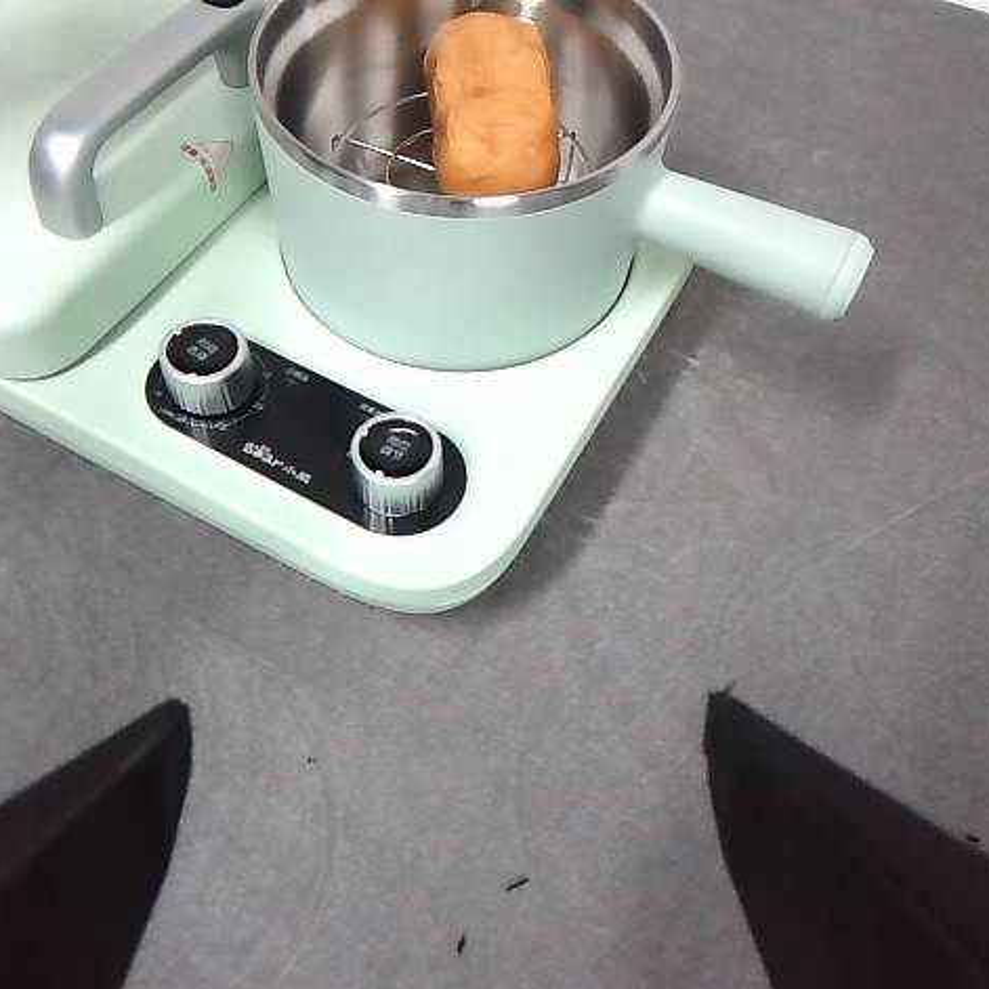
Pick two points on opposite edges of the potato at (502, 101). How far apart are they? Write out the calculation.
True size ~ 4.6 cm
Edge pixels: (430, 109), (551, 96)
Size in the image = sqrt((551 - 430)**2 + (109 - 96)**2) = 122 px
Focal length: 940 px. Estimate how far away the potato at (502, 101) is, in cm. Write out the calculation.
Distance = focal length * true size / size in the image = 940 * 4.6 / 122 = 35.4 cm
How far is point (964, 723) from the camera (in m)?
0.363
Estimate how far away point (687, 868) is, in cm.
33.3
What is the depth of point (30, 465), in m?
0.416
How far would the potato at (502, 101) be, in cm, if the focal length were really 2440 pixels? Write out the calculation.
Distance = focal length * true size / size in the image = 2440 * 4.6 / 122 = 92.0 cm
